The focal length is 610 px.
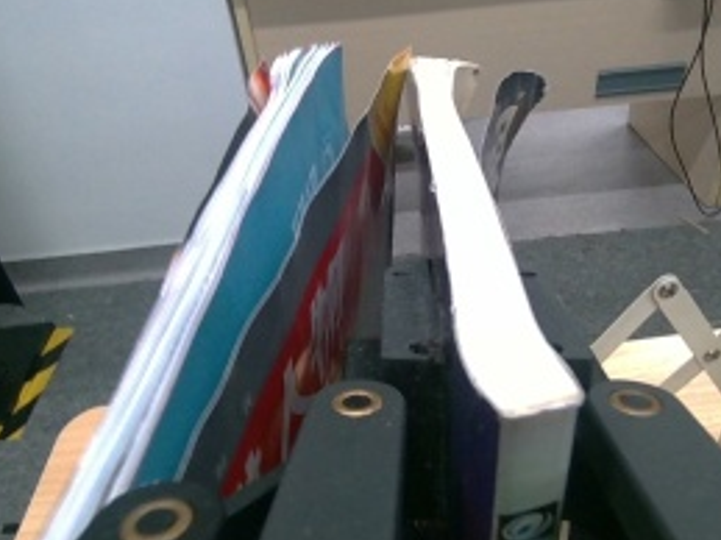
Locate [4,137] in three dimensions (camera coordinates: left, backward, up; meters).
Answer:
(0.818, -1.436, 0.305)

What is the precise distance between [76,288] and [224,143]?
588 mm

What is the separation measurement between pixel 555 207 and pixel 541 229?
0.120m

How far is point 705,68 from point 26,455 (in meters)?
1.730

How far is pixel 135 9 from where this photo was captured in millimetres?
1269

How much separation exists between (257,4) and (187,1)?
14.0 cm

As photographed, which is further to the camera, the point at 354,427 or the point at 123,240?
the point at 123,240

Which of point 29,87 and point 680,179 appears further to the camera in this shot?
point 680,179

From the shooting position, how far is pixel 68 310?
158.7cm

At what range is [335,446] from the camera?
0.213ft

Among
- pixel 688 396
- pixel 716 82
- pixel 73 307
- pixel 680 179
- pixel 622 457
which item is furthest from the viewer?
pixel 680 179

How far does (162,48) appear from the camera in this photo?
4.334ft

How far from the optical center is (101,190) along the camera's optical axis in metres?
1.535

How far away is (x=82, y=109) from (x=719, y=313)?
1.519 meters

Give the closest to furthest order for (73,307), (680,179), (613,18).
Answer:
(613,18)
(73,307)
(680,179)

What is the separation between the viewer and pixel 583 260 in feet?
4.963

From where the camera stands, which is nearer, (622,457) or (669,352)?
(622,457)

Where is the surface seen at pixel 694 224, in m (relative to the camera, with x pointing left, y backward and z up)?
(-0.911, -1.588, 0.125)

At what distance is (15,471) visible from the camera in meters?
1.201

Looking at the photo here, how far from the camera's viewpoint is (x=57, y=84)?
1.363m

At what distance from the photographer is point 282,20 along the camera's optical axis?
1308mm

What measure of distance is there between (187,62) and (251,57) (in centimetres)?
13.9

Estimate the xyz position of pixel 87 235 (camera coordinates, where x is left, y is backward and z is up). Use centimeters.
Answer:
(70.9, -161.6, 9.1)
